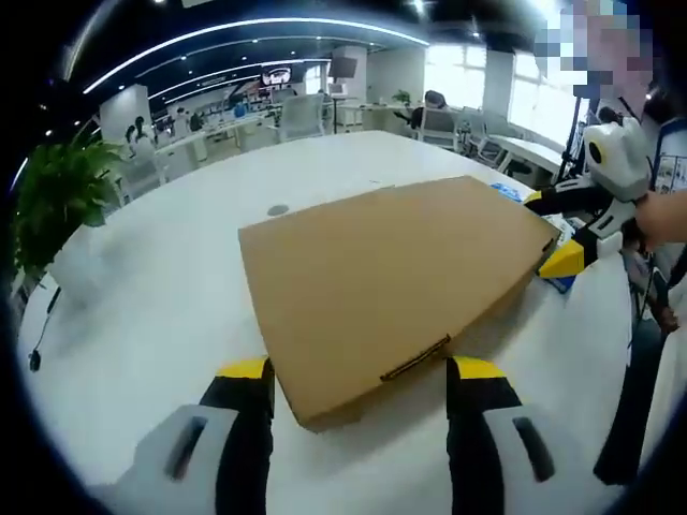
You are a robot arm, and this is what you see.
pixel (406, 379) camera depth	100 mm.
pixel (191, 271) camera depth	260 mm.
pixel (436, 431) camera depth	132 mm.
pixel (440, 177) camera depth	513 mm.
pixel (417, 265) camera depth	139 mm.
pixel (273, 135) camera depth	2086 mm.
